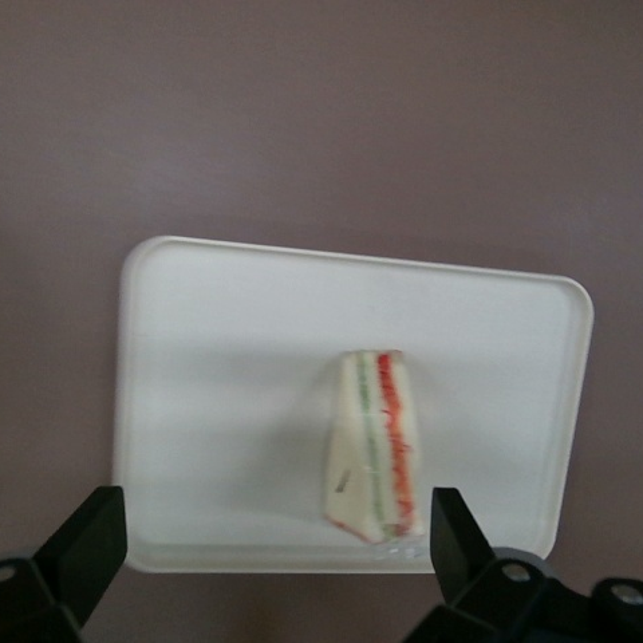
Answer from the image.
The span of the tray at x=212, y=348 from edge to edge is 27 centimetres.
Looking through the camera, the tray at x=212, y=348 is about 40 centimetres away.
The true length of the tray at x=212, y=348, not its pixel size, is 39 centimetres.
